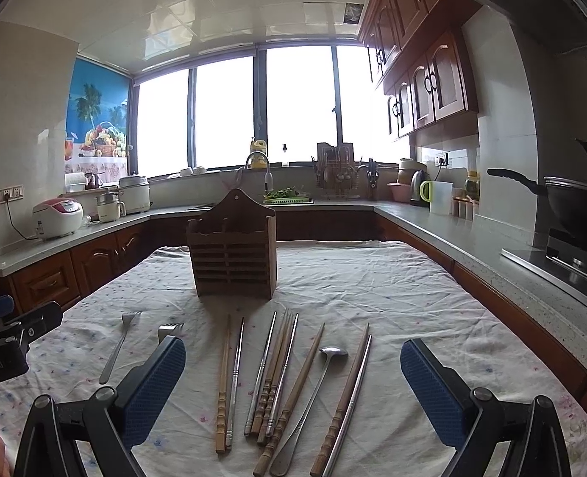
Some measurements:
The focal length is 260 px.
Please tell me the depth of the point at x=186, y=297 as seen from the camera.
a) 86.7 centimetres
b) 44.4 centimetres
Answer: b
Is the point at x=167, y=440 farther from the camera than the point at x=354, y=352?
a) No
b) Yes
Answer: a
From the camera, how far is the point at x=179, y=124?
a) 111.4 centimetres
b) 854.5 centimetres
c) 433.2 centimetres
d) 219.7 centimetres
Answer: d
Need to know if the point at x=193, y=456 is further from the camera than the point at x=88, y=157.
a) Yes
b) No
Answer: b
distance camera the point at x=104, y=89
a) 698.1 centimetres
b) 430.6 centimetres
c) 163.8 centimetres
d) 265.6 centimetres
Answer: c
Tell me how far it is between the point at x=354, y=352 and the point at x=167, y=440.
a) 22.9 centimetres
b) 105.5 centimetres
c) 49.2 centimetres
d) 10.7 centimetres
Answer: a
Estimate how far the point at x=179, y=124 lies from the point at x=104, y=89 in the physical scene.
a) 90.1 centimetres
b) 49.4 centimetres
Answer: a
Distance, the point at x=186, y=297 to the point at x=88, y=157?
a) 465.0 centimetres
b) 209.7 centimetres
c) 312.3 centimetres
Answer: b
